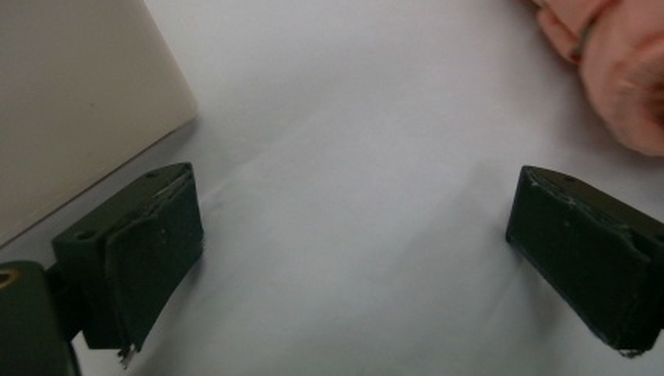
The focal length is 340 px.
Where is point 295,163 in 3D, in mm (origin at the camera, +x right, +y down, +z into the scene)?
(-12, -8, 108)

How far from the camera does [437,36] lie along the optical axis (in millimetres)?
131

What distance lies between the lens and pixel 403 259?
9.7 centimetres

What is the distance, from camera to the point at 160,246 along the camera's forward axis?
0.223 feet

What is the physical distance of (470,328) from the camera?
0.091m

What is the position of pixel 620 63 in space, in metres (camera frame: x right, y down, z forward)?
(0.086, -0.037, 0.100)

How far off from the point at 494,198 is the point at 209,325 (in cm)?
9.1

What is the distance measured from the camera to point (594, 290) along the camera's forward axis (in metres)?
0.065

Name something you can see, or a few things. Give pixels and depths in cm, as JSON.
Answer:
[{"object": "glove", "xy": [625, 77], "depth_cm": 10.0}]

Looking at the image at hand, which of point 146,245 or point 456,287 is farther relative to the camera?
point 456,287

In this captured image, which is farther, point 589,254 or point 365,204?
point 365,204

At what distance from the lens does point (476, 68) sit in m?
0.126

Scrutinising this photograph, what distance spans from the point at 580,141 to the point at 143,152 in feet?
0.476

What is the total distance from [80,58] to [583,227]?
4.37 inches

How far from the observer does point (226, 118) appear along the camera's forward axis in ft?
0.372

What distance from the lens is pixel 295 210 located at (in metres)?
0.102

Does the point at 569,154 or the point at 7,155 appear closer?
the point at 7,155

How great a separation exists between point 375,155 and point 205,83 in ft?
0.211
